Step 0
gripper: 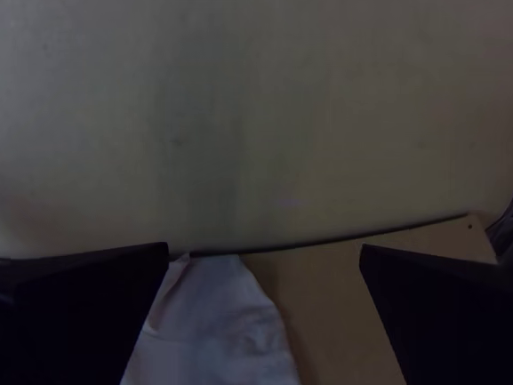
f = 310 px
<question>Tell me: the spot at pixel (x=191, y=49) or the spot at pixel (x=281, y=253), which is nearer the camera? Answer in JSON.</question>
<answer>{"value": "spot at pixel (x=191, y=49)"}</answer>
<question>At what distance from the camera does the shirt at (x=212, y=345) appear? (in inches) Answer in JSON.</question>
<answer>{"value_in": 12.9}</answer>
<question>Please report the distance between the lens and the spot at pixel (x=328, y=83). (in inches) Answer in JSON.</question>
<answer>{"value_in": 9.9}</answer>
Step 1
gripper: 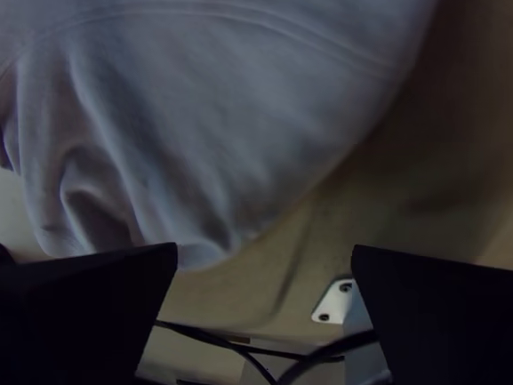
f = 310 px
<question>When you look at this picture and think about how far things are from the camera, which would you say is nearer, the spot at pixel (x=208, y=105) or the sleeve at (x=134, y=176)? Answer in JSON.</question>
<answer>{"value": "spot at pixel (x=208, y=105)"}</answer>
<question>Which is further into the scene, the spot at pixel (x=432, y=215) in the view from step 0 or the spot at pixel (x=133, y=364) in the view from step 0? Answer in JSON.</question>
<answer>{"value": "spot at pixel (x=432, y=215) in the view from step 0"}</answer>
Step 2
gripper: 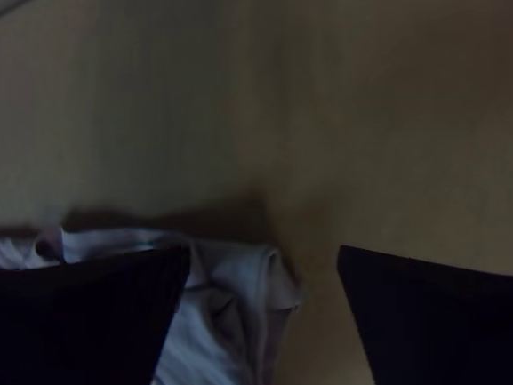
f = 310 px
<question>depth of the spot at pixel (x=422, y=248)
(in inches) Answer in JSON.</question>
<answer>{"value_in": 7.0}</answer>
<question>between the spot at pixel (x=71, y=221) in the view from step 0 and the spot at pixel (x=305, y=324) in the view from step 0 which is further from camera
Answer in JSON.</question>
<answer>{"value": "spot at pixel (x=71, y=221) in the view from step 0"}</answer>
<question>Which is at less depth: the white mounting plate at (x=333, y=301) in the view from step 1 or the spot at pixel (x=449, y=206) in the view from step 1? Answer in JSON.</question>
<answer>{"value": "spot at pixel (x=449, y=206) in the view from step 1"}</answer>
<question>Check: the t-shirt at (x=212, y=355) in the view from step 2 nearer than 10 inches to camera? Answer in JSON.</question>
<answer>{"value": true}</answer>
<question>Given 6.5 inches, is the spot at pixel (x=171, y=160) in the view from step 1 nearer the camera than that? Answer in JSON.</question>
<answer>{"value": true}</answer>
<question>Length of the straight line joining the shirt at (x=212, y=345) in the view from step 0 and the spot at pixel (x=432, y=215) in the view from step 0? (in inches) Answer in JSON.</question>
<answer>{"value_in": 13.5}</answer>
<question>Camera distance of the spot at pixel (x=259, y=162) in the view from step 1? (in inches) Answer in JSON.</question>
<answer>{"value_in": 4.2}</answer>
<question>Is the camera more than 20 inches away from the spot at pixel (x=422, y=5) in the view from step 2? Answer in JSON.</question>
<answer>{"value": false}</answer>
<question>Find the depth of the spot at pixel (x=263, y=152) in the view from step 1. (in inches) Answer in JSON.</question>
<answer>{"value_in": 4.0}</answer>
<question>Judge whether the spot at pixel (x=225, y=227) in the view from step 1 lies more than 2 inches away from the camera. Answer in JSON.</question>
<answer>{"value": true}</answer>
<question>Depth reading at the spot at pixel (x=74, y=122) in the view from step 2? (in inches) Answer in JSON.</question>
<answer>{"value_in": 7.2}</answer>
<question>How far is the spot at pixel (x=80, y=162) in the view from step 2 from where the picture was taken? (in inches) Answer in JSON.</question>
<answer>{"value_in": 7.3}</answer>
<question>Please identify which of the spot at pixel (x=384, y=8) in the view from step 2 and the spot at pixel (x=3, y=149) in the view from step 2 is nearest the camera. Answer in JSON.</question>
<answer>{"value": "spot at pixel (x=384, y=8) in the view from step 2"}</answer>
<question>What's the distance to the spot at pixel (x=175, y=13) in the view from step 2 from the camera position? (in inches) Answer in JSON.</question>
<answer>{"value_in": 6.8}</answer>
